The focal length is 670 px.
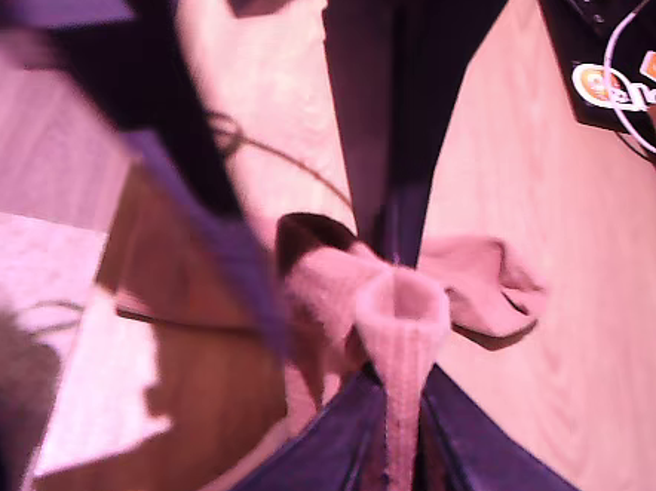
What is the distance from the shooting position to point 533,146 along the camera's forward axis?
50.5 centimetres

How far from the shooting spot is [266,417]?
14.07 inches

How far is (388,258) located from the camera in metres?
0.146

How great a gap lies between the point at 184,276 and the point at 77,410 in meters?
0.083

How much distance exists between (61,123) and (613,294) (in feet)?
3.510

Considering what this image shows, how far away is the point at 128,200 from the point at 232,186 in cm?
28.0

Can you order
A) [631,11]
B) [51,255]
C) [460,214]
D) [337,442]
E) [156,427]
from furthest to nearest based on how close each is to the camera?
[51,255]
[631,11]
[460,214]
[156,427]
[337,442]

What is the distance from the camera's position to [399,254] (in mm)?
146

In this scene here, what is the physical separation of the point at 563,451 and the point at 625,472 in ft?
0.144

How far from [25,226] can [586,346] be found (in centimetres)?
101.3

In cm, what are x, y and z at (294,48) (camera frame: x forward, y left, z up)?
(48.0, 2.4, 14.0)

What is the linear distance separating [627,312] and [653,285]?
39 millimetres

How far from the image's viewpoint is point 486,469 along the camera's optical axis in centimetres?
8.6

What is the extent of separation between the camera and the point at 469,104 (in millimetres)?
506

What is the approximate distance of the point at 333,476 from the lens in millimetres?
86

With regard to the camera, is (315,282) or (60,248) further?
(60,248)

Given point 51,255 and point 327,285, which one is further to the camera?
point 51,255

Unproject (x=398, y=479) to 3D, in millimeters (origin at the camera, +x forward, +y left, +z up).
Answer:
(112, -12, -39)

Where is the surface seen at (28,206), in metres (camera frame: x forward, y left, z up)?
(1.177, 0.496, 0.065)

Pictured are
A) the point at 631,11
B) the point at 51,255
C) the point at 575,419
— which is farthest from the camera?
the point at 51,255

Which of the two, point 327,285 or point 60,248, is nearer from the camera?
point 327,285

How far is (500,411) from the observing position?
0.396 meters

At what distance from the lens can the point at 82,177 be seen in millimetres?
1220
